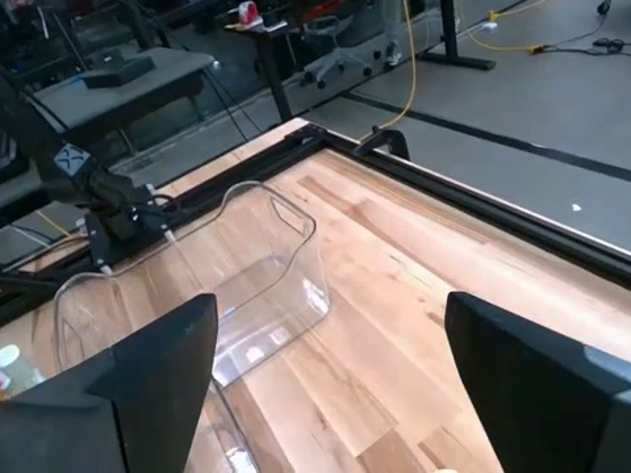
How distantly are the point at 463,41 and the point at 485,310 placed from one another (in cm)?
414.4

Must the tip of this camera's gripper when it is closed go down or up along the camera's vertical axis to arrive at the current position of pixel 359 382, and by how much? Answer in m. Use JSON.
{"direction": "down", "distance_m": 0.111}

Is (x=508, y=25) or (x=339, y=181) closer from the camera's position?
(x=339, y=181)

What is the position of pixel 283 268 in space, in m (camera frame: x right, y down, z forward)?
(-0.040, 0.040, 0.532)

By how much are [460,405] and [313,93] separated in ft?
11.524

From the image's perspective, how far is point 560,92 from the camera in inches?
99.86

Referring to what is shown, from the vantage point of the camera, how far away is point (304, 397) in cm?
38.1

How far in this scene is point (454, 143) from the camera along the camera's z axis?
94.35 inches

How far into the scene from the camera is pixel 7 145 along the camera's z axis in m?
1.072

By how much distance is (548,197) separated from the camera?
1849 mm

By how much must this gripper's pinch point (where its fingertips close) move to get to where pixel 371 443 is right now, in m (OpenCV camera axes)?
(0.038, 0.143, 0.224)

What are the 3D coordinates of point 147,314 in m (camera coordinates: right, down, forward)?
(-0.212, 0.099, 0.530)

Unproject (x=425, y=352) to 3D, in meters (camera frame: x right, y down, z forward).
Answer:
(0.098, 0.104, 0.385)

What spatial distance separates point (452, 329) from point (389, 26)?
4.011 meters

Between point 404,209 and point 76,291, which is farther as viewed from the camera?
point 76,291

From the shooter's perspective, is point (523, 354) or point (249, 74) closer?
point (523, 354)

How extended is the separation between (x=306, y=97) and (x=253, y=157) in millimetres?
2940

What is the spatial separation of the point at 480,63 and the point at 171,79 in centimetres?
277.7

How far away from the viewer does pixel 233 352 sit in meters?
0.442

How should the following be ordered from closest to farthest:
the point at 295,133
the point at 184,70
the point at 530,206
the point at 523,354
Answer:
the point at 523,354 → the point at 295,133 → the point at 184,70 → the point at 530,206

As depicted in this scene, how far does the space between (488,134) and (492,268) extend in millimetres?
2164

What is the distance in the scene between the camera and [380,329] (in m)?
0.419

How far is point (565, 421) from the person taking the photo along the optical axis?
6.7cm

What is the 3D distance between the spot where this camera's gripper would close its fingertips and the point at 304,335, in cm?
33.9

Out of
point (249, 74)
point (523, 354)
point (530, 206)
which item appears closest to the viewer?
point (523, 354)

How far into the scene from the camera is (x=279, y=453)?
345 mm

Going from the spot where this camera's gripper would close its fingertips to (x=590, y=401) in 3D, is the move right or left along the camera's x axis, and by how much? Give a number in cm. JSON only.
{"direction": "right", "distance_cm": 3.4}
